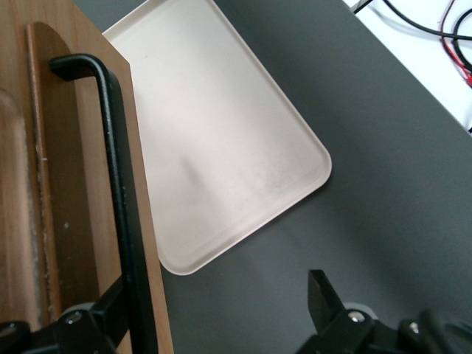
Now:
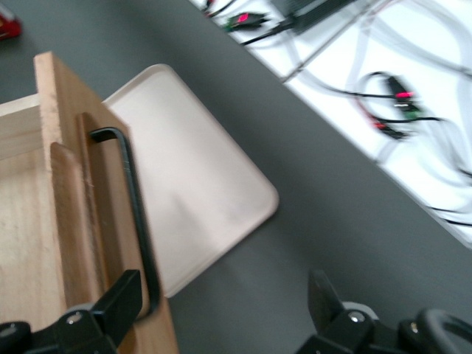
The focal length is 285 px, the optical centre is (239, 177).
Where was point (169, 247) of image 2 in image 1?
[190, 214]
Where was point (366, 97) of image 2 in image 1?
[463, 42]
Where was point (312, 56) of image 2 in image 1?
out of view
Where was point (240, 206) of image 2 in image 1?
[282, 171]
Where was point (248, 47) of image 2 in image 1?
out of view
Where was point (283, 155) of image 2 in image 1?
[343, 112]
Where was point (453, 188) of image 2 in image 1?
out of view
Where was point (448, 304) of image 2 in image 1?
out of view
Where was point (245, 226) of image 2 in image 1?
[287, 196]
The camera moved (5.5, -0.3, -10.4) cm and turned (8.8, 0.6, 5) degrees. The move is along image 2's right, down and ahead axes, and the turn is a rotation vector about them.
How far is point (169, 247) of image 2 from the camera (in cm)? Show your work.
In image 1: (190, 214)
Lens distortion: small
Without the rotation = (190, 214) rotated by (-8.8, -0.6, -5) degrees = (191, 264)
Disparity in x = 191 − 169 = 22 px
Pixels from centre = 191 − 239 = -48 px
Depth = (focal length × move right − pixels from centre × move ahead) ÷ disparity = (285 × 5.5 − (-48) × (-10.4)) ÷ 22 = (1567.5 − 499.2) ÷ 22 = 1068.3 ÷ 22 = 48.6 cm
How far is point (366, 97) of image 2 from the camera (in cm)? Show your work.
In image 1: (463, 42)
Lens distortion: small
Without the rotation = (463, 42) rotated by (-8.8, -0.6, -5) degrees = (435, 76)
Disparity in x = 435 − 366 = 69 px
Pixels from centre = 435 − 239 = 196 px
Depth = (focal length × move right − pixels from centre × move ahead) ÷ disparity = (285 × 5.5 − 196 × (-10.4)) ÷ 69 = (1567.5 − (-2038.4)) ÷ 69 = 3605.9 ÷ 69 = 52.3 cm
